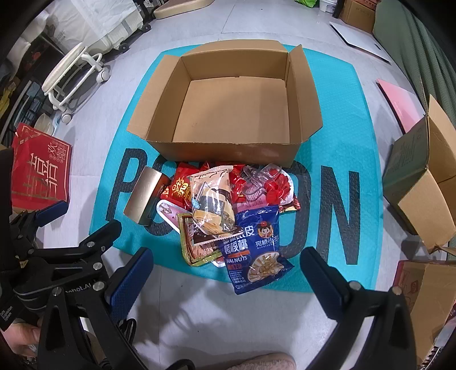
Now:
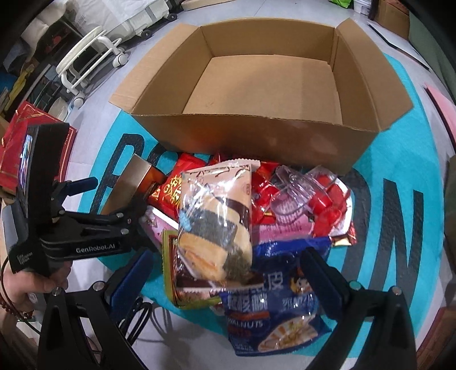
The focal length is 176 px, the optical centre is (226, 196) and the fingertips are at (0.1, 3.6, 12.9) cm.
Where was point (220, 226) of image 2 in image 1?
[215, 203]
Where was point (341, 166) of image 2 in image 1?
[285, 162]
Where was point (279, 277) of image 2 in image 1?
[251, 228]
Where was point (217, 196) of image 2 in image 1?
[211, 188]
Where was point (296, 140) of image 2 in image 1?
[253, 152]
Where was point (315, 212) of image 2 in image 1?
[267, 191]
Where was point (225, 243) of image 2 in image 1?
[219, 212]
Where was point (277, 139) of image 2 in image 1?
[242, 152]
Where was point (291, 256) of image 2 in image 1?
[257, 216]
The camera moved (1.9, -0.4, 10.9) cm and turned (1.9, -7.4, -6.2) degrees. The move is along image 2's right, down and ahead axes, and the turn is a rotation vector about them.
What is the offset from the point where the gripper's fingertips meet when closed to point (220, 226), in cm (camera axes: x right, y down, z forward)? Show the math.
Same point in image 1: (215, 203)
Lens distortion: small
Corrected for the turn = (215, 203) rotated by (-1.9, 7.4, 6.2) degrees = (237, 209)
Shift in x = 237 - 220 = 17 px
Pixels from centre = 237 - 226 = 11 px
Depth = (focal length · move right - pixels from centre · move ahead) / shift = (176 · 1.9 - 11 · 10.9) / 17 = (334.4 - 119.9) / 17 = 214.5 / 17 = 12.6 cm
Right of the camera = (x - centre x) · depth / focal length = (220 - 226) · 12.6 / 176 = -0.4 cm
Down from the camera = (y - centre y) · depth / focal length = (226 - 196) · 12.6 / 176 = 2.1 cm
Offset = (right, down, depth) - fingertips = (-0.4, 2.1, 12.6) - (0.1, 3.6, 12.9) = (-0.5, -1.5, -0.3) cm
Between the fingers? maybe
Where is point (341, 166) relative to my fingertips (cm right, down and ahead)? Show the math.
Same point in image 1: (285, 162)
Lens distortion: too large to triangulate
Estimated depth ≈ 14.8 cm
Right of the camera ≈ 11.7 cm
Down from the camera ≈ -3.1 cm
Offset = (right, down, depth) - fingertips = (11.7, -3.1, 14.8) - (0.1, 3.6, 12.9) = (11.6, -6.7, 1.9) cm
Between the fingers? no
